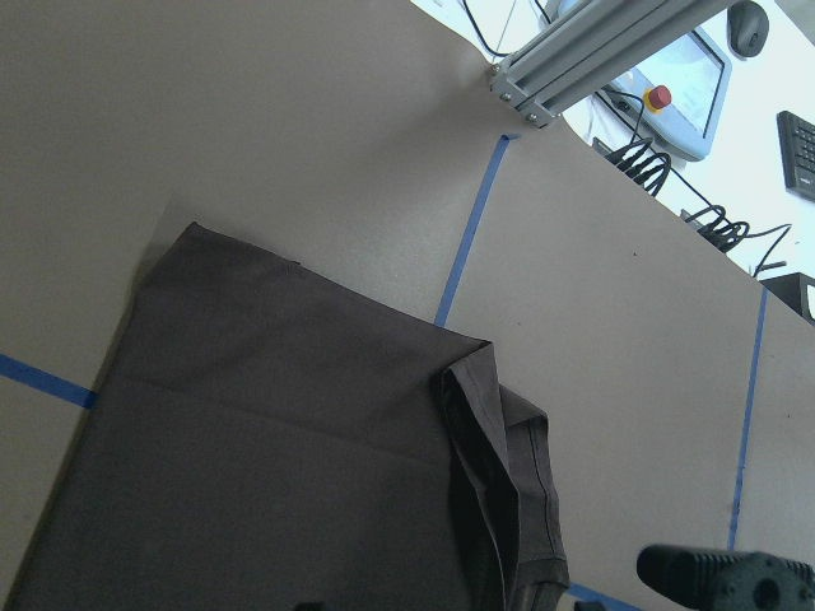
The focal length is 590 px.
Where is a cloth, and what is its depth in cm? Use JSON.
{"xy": [296, 444], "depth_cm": 39.7}
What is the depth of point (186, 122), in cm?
39.8
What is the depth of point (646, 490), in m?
0.557
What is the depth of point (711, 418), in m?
0.625
